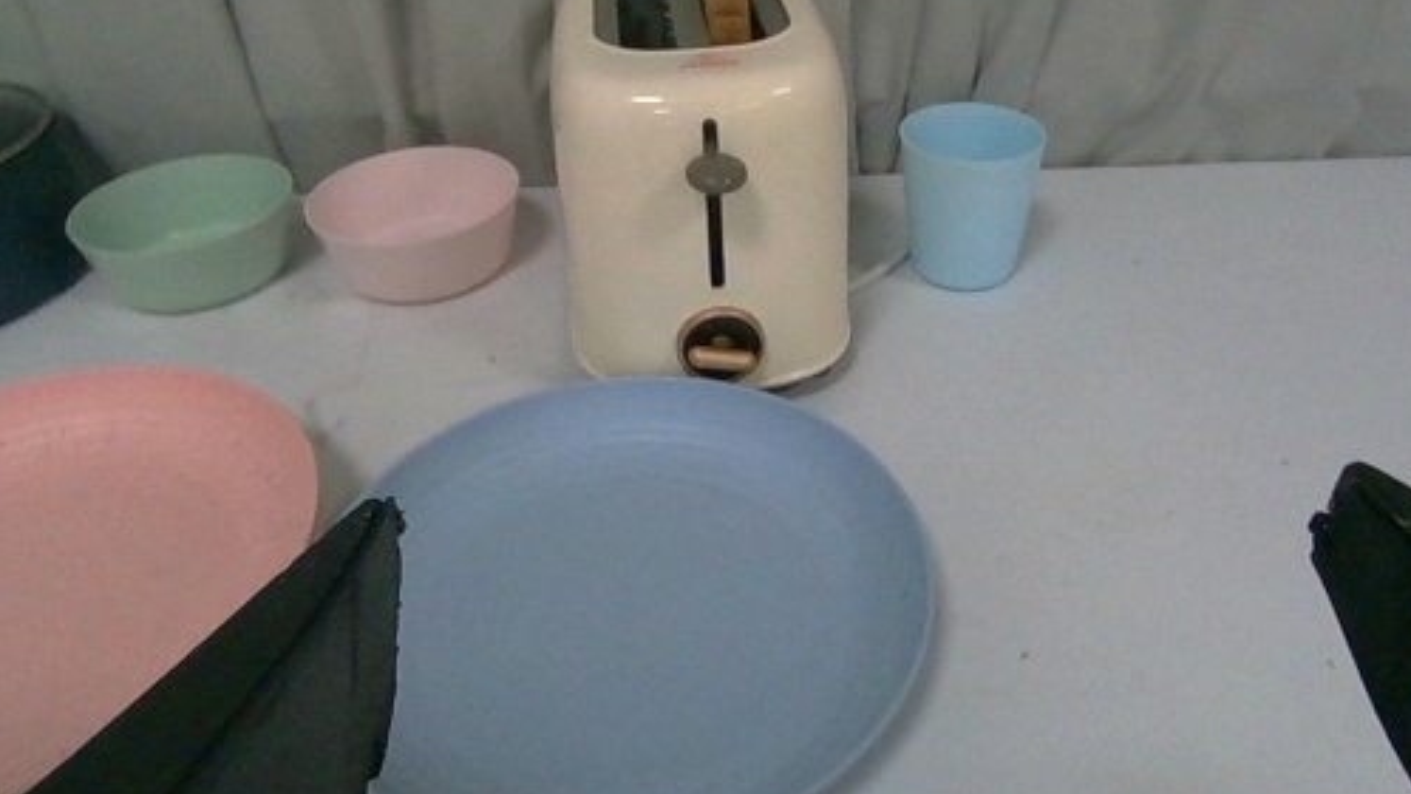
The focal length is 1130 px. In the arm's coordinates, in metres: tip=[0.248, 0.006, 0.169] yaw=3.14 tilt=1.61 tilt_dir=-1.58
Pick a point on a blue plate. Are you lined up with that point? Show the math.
Blue plate: pixel (644, 611)
Where the gripper would land, going straight down: below the picture
Gap right in the picture ≈ -0.046 m
Gap up in the picture ≈ 0.237 m
Picture right, in the arm's axes = (cos(yaw), sin(yaw)) = (cos(3.14), sin(3.14)) = (-1.000, 0.002)
Picture up, in the arm's axes = (-sin(yaw), cos(yaw)) = (-0.002, -1.000)
Move = gap right × picture right + gap up × picture up = -0.046 × (-1.000, 0.002) + 0.237 × (-0.002, -1.000) = (0.046, -0.237) m
New position = tip + move = (0.248, 0.006) + (0.046, -0.237) = (0.294, -0.231) m
Distance to move = √(0.046² + (-0.237)²) = 0.241 m
Lined up (within 0.02 m)? 0.241 ≥ 0.02, so no
